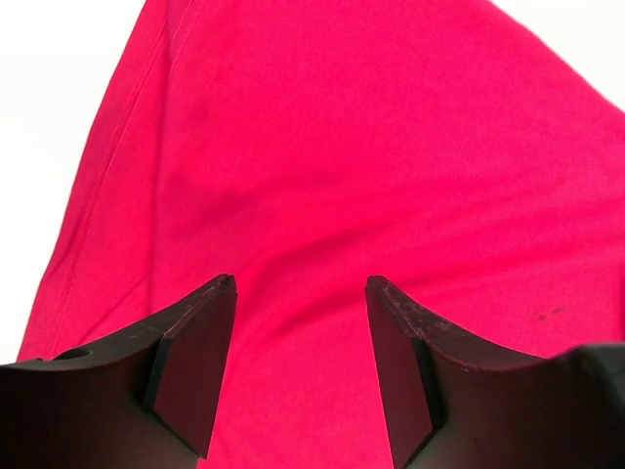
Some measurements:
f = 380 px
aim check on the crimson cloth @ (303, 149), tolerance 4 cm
Yes.

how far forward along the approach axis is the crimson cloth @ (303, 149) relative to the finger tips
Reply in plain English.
Only counting the approach direction, the crimson cloth @ (303, 149) is forward of the fingertip plane by 11.3 cm.

